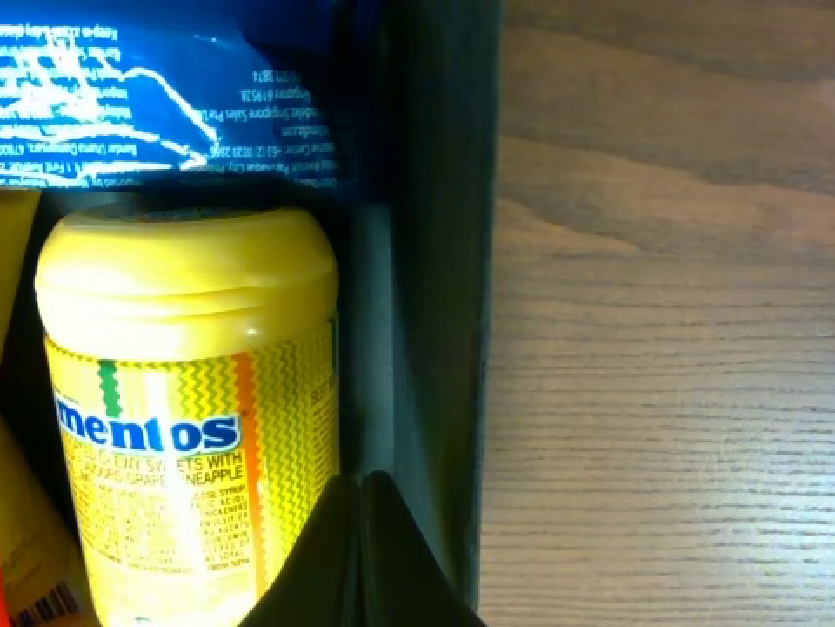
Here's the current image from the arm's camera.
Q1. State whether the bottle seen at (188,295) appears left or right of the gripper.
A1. Should be left.

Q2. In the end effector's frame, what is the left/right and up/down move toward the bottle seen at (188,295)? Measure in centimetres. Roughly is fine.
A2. Move 3 cm left and 4 cm up.

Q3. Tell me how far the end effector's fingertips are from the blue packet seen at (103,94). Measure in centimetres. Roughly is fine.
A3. 8 cm in a straight line.

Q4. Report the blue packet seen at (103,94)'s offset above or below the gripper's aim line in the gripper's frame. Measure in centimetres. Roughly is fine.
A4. Shift 6 cm up.

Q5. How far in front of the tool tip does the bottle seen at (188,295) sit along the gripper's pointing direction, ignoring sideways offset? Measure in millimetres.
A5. 10 mm more.

